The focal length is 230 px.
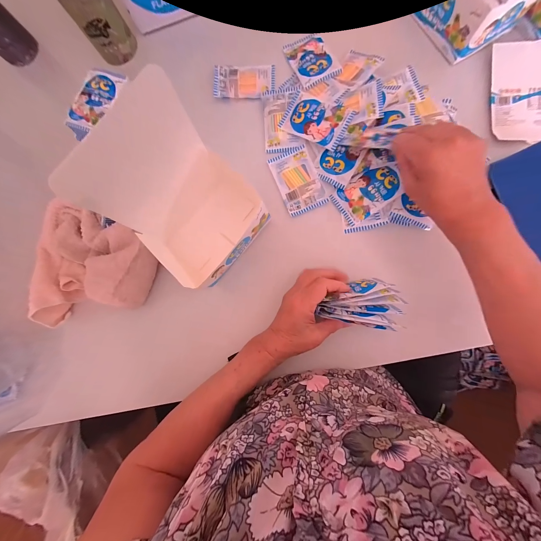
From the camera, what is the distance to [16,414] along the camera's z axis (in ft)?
1.018

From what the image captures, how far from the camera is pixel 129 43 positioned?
393 mm

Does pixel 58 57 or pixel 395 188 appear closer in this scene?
pixel 395 188

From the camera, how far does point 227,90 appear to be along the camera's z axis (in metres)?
0.383

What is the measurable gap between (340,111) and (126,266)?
1.270 ft

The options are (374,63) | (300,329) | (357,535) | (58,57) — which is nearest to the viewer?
(357,535)

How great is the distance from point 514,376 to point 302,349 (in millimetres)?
223

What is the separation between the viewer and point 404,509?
6.04 inches

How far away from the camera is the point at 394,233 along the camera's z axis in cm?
35.7

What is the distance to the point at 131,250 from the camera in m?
0.316

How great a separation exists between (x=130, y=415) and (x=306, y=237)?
0.492 metres

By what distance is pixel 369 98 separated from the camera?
0.333m

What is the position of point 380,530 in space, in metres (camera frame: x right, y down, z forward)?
(0.072, 0.169, 0.148)

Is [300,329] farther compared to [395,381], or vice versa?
[395,381]

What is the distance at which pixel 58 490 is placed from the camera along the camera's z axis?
0.949ft

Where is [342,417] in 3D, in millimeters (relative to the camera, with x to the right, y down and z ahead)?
(78, 159, 246)

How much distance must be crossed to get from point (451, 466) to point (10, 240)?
1.739ft

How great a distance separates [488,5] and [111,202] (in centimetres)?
53.0

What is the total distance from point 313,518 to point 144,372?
0.311 m

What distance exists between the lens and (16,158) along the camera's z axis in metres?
0.328

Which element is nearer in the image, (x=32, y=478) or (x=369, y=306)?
(x=369, y=306)

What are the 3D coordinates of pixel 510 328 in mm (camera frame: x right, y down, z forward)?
(254, 61, 240)

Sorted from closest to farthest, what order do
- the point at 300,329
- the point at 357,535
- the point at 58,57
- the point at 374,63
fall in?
the point at 357,535 < the point at 300,329 < the point at 374,63 < the point at 58,57
